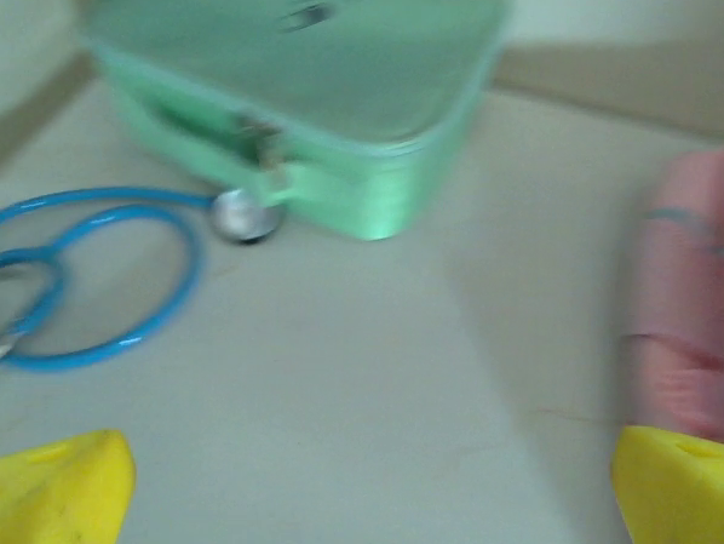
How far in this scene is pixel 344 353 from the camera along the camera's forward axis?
287 mm

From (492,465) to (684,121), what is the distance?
0.397 meters

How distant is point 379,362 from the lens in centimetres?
28.5

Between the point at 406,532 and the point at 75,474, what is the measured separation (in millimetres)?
198

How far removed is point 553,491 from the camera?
249 mm

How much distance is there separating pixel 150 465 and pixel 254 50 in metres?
0.251

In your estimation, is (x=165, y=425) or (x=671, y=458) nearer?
(x=671, y=458)

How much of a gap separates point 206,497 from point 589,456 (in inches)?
8.11

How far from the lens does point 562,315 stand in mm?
309

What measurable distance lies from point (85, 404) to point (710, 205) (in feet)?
1.286

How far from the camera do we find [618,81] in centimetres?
44.4

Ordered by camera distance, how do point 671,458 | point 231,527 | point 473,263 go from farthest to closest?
point 473,263 → point 231,527 → point 671,458

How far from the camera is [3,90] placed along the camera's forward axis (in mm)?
383

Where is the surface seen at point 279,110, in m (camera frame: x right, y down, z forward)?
(-0.047, -0.092, 0.271)

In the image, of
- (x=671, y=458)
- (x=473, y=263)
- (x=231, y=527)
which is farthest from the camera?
(x=473, y=263)

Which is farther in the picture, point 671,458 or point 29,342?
point 29,342

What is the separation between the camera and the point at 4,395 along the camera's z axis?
0.264 meters

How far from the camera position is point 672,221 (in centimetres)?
29.0

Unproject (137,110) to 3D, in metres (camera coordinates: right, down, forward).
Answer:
(-0.157, -0.112, 0.331)

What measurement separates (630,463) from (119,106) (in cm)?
37.1

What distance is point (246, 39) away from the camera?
0.306 metres

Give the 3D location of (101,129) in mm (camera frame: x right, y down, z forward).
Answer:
(-207, -114, 377)

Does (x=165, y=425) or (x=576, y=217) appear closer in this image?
(x=165, y=425)
